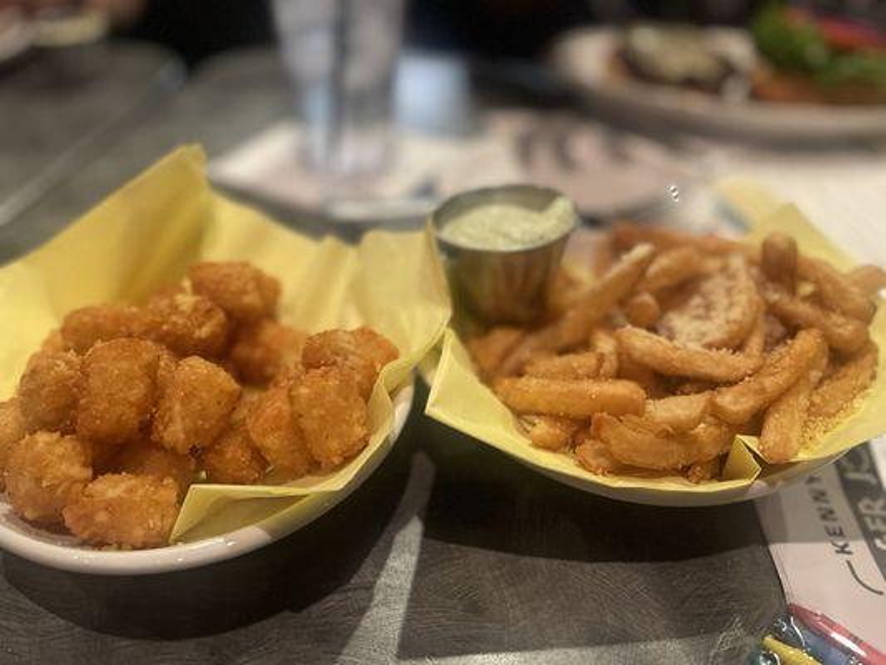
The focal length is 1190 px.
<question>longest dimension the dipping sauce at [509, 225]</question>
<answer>Estimated 63 mm.</answer>
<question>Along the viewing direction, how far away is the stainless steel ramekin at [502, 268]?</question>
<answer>528 mm from the camera.</answer>
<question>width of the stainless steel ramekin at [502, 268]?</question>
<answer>It's about 61 mm across.</answer>
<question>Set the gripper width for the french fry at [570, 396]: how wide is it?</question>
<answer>14 mm or so.</answer>
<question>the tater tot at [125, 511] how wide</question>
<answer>It measures about 26 mm.</answer>
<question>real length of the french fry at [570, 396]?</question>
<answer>About 59 mm, I think.</answer>
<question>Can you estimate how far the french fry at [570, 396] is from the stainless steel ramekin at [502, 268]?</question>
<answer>84 mm or so.</answer>
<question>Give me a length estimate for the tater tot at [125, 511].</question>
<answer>Looks like 40 mm.</answer>
